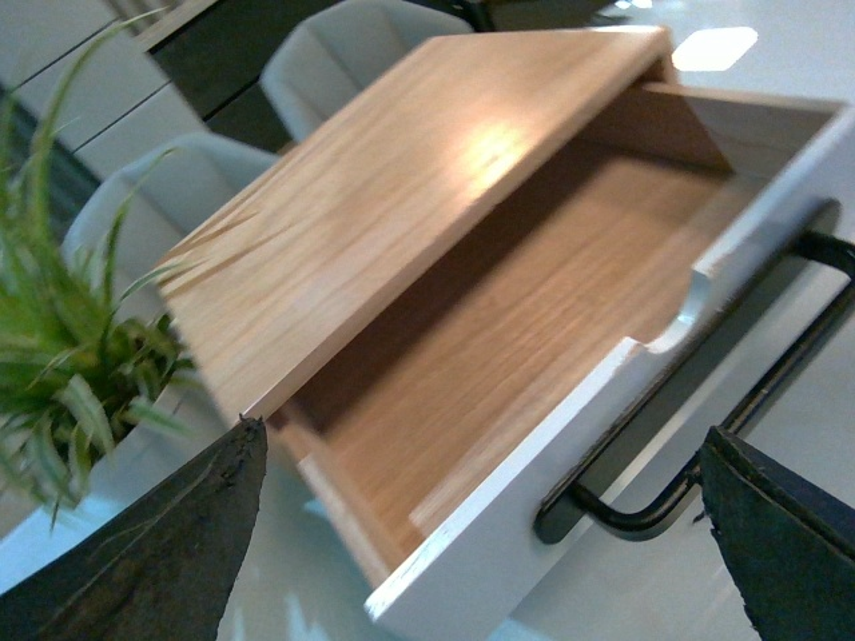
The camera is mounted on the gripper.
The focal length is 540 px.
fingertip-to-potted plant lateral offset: Left 0.289m.
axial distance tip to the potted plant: 0.280m.
